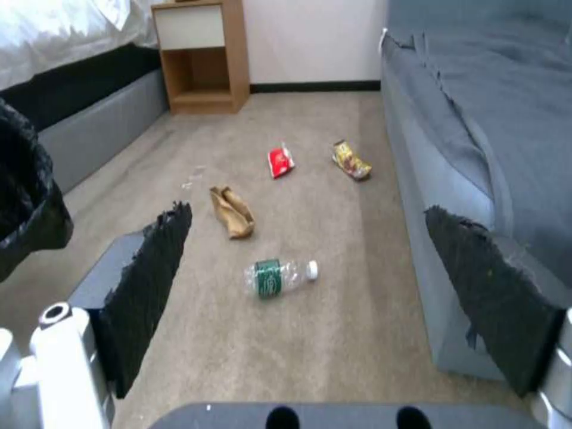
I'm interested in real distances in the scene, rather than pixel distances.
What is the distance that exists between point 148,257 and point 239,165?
114.2 cm

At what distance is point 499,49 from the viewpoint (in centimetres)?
81.3

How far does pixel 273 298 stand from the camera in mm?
698

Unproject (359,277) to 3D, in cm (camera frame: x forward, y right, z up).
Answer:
(73.0, 18.4, -11.8)

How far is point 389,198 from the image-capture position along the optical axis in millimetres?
967

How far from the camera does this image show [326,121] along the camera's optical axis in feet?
4.88

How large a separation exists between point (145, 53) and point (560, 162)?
180.1 cm

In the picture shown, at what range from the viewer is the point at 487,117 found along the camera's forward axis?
50.0 centimetres

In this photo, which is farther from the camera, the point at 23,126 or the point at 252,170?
the point at 252,170

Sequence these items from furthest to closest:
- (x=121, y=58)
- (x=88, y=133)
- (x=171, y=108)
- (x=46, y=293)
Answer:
(x=171, y=108) → (x=121, y=58) → (x=88, y=133) → (x=46, y=293)

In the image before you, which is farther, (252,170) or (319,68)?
(319,68)

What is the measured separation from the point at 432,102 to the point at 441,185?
8.31 inches

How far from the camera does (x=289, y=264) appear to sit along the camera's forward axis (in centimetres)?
69.5

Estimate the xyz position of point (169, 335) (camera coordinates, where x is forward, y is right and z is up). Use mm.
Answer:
(642, -260, -202)

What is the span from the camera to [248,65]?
1866 mm

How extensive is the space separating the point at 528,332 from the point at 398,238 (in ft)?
2.58

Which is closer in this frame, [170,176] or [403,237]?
[403,237]

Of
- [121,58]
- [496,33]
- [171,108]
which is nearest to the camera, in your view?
[496,33]

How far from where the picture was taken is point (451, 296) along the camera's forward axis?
0.47 m

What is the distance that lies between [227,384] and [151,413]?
0.463 feet

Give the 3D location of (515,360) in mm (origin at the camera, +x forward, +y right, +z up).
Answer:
(81, 64, -31)

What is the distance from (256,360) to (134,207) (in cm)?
69.3

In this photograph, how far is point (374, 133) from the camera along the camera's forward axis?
134.2cm
